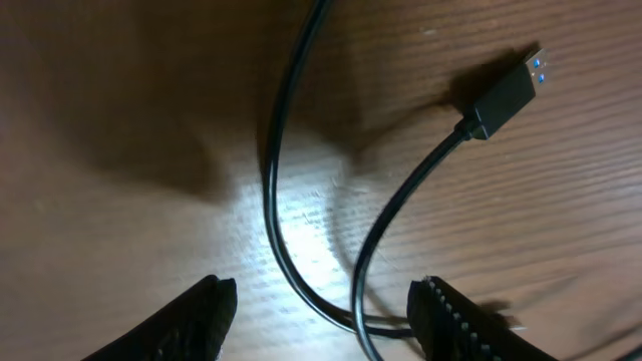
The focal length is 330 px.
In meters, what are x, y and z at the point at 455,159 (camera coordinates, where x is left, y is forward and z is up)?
(-0.053, 0.131, 0.008)

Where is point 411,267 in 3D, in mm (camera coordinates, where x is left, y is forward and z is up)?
(-40, 147, -39)

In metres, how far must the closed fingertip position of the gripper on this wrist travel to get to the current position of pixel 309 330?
0.07

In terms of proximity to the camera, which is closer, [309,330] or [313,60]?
[313,60]

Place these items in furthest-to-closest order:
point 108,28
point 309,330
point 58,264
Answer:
point 309,330, point 58,264, point 108,28

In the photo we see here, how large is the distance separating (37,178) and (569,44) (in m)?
0.20

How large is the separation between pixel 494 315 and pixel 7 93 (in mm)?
219

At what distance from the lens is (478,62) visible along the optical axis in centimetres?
11.8

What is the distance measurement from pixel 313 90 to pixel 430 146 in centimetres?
5.1

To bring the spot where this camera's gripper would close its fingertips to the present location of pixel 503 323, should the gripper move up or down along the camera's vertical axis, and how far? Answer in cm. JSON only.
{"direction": "down", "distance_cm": 4.1}

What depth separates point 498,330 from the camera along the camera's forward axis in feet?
0.21

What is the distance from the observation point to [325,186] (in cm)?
12.6

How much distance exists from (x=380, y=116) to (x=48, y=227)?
4.93 inches

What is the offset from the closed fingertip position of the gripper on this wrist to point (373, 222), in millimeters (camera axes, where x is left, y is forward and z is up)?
(-22, 39, 17)

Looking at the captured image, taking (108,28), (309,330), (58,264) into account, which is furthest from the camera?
(309,330)

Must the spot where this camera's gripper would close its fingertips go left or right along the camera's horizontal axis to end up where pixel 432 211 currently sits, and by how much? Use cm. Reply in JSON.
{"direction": "right", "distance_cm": 4.7}

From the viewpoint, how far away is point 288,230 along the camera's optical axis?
13.0cm

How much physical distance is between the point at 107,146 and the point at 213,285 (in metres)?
0.06

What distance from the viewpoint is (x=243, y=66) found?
10.6 cm

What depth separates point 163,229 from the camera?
4.78 inches

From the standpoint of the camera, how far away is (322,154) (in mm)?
121

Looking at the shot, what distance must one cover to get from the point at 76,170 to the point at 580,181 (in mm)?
202

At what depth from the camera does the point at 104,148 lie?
0.355 feet

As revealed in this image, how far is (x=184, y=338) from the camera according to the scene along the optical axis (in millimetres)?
74

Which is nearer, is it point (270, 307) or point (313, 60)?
point (313, 60)

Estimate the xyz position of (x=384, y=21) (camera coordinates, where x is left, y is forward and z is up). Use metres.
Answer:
(-0.020, 0.108, 0.053)
